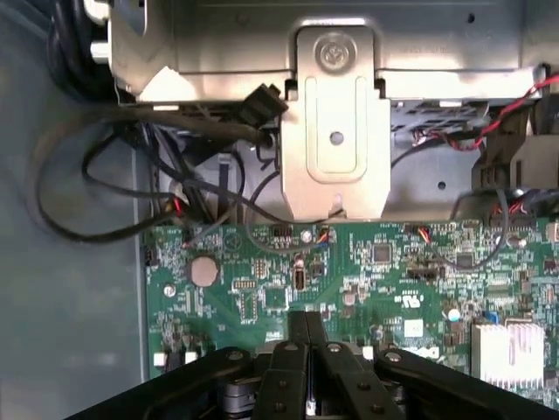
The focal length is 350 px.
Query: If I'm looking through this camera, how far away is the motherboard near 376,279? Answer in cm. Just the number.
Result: 23.8
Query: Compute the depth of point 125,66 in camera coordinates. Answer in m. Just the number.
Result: 0.135
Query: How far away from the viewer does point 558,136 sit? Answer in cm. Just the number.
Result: 16.0
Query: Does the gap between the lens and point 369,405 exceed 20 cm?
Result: no
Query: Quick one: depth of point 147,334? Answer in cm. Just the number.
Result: 23.9
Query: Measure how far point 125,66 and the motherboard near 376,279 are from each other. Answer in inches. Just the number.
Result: 7.7
